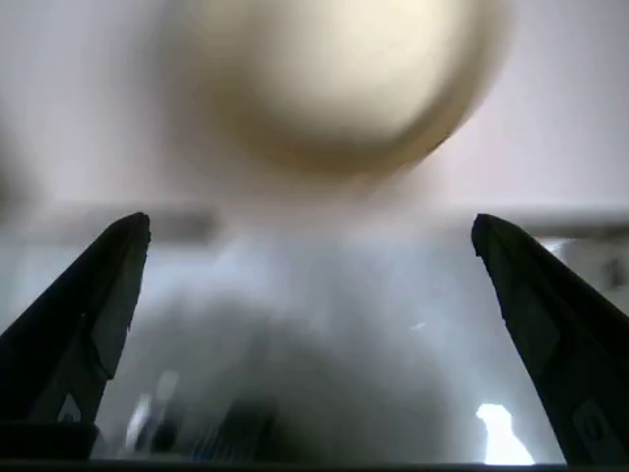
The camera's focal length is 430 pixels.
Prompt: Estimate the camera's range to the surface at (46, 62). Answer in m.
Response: 0.250 metres

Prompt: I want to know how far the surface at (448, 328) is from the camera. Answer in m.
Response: 0.584 metres

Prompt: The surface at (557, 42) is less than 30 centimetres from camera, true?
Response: Yes

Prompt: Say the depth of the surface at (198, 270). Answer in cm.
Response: 64.9 centimetres

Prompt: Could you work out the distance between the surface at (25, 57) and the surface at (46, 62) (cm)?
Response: 1.2 centimetres

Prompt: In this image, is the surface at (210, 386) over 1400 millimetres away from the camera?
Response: No

